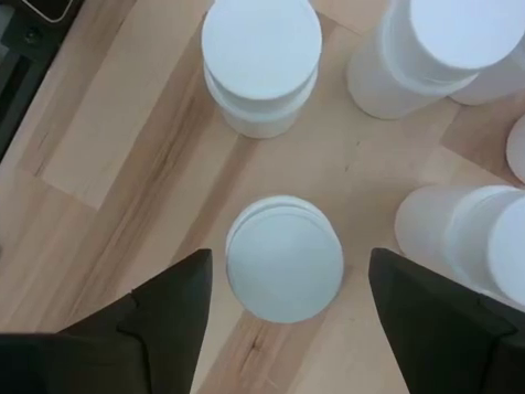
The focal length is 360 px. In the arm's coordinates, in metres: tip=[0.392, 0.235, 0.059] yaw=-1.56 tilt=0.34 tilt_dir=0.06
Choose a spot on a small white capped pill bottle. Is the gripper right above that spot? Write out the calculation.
Small white capped pill bottle: pixel (285, 259)
Where the gripper would land: (293, 261)
Error right in the image ≈ -0.003 m
Error up in the image ≈ 0.001 m
Image right, in the arm's axes = (cos(yaw), sin(yaw)) = (cos(-1.56), sin(-1.56)) = (0.011, -1.000)
Image up, in the arm's axes = (-sin(yaw), cos(yaw)) = (1.000, 0.011)
Move = error right × image right + error up × image up = -0.003 × (0.011, -1.000) + 0.001 × (1.000, 0.011) = (0.001, 0.003) m
Target = tip + move = (0.392, 0.235) + (0.001, 0.003) = (0.393, 0.238) m
Distance to move = √(0.001² + 0.003²) = 0.003 m
Lined up (within 0.02 m)? 0.003 < 0.02, so yes
